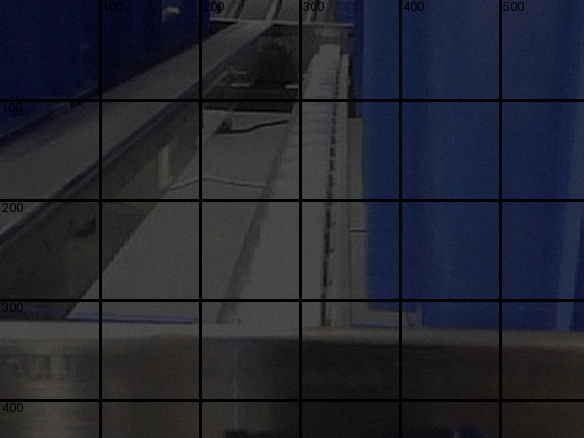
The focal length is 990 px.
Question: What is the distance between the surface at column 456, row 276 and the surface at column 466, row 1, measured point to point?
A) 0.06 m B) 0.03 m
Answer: A

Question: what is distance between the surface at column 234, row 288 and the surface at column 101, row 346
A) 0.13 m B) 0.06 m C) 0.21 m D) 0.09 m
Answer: D

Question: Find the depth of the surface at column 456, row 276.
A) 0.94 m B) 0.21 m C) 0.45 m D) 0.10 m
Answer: B

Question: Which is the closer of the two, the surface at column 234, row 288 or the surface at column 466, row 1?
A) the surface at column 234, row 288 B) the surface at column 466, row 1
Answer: B

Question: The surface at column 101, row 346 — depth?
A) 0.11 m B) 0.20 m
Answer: B

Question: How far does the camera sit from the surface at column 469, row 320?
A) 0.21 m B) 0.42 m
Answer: A

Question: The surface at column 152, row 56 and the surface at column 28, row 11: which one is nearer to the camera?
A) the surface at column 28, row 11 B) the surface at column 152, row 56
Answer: A

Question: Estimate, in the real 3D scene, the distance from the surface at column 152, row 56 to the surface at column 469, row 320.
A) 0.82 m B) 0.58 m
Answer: B

